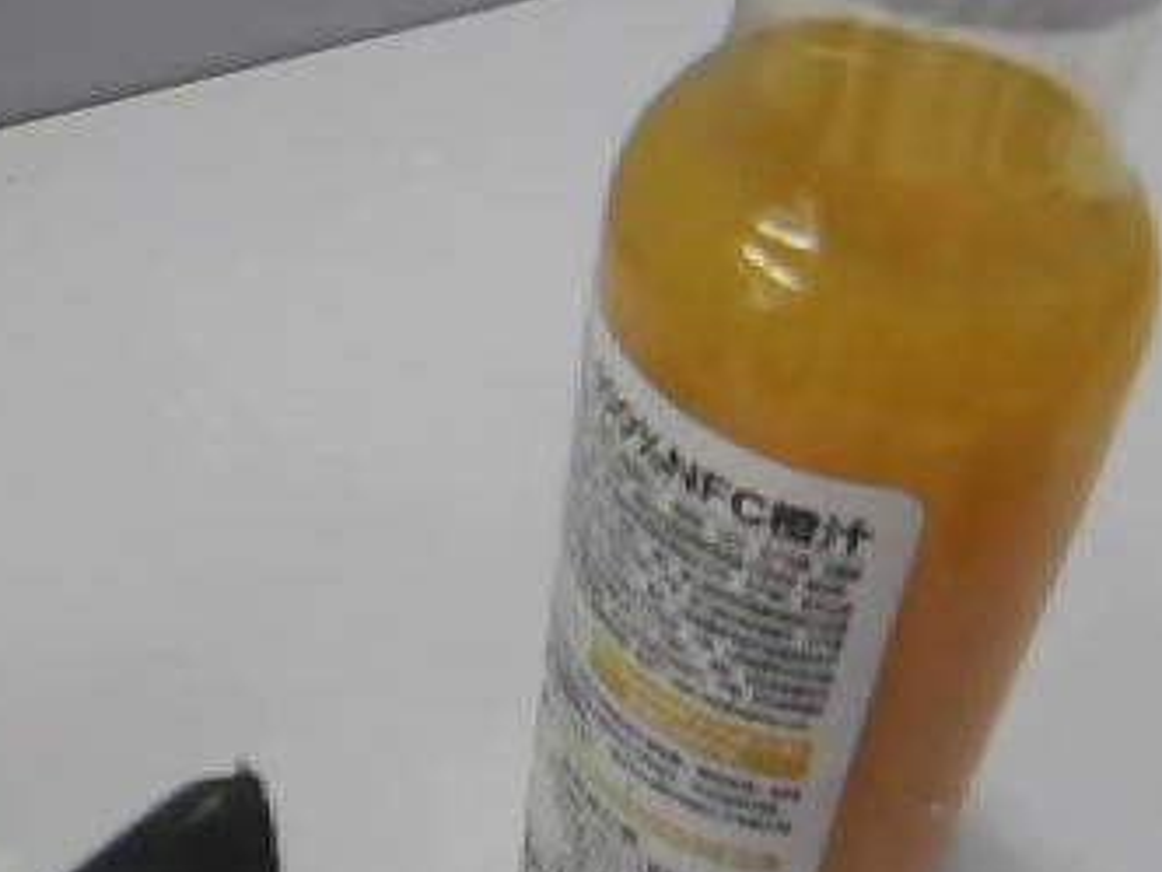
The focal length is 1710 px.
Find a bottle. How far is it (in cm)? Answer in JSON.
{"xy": [869, 323], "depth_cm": 13.8}
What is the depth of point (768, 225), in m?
0.140
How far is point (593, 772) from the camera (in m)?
0.187
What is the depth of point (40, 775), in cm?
26.8
